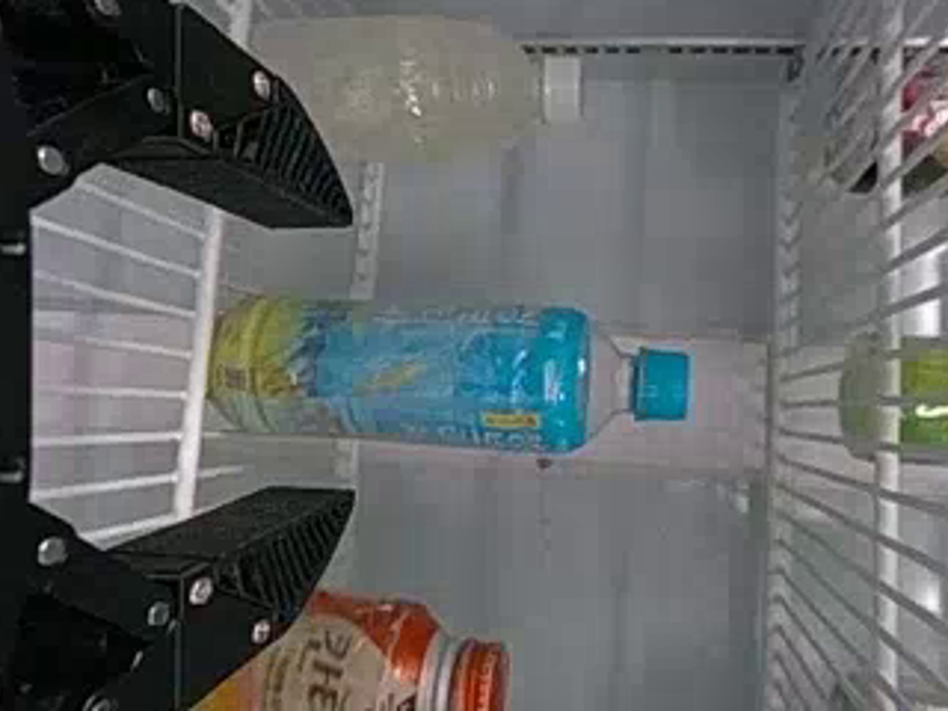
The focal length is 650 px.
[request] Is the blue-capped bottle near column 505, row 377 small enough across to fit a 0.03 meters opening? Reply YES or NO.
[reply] NO.
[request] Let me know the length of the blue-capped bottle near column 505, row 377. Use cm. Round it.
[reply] About 20 centimeters.
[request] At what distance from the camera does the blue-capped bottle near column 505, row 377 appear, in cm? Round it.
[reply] About 25 centimeters.
